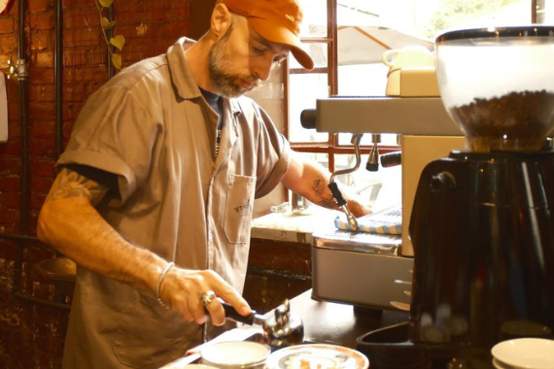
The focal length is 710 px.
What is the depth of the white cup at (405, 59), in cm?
175.2
